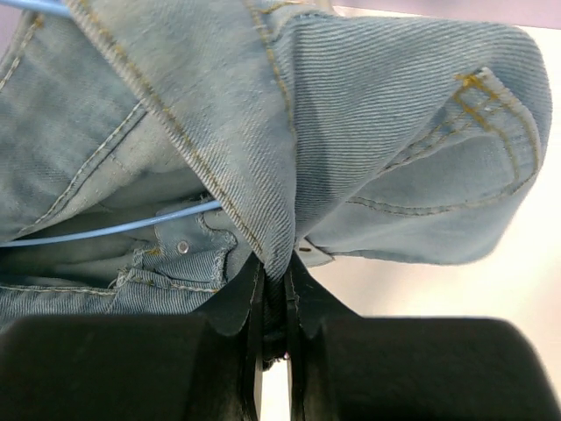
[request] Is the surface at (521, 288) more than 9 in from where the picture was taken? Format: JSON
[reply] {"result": true}
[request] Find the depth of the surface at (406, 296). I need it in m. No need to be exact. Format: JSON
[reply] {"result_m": 0.41}
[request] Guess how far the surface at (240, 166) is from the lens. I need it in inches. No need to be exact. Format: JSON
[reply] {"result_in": 4}
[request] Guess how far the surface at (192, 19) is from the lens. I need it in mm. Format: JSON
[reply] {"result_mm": 108}
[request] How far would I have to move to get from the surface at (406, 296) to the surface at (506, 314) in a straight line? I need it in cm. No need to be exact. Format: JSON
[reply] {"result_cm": 10}
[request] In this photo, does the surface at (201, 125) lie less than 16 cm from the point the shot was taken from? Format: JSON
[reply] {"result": true}
